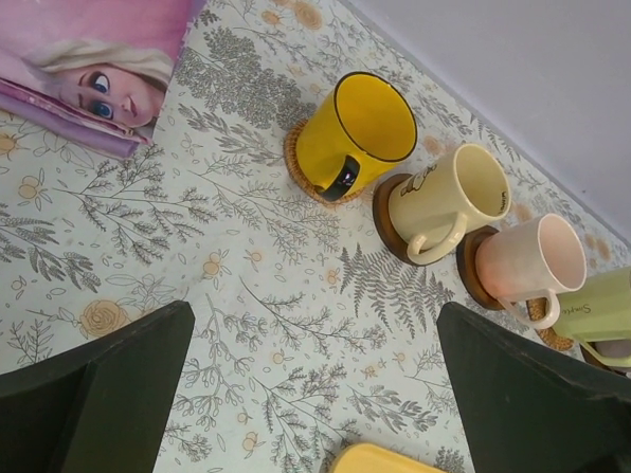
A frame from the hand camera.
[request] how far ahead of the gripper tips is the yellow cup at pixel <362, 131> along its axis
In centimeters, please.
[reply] 29.1
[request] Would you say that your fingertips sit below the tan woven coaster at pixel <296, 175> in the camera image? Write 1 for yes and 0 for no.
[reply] 1
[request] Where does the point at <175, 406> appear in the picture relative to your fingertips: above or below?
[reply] below
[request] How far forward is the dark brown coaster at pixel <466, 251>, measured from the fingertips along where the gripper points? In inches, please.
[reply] 9.5
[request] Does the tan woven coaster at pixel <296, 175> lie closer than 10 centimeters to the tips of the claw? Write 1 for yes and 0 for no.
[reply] 0
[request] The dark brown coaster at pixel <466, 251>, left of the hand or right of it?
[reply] right
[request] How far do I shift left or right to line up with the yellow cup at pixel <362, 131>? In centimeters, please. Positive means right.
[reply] +4.4
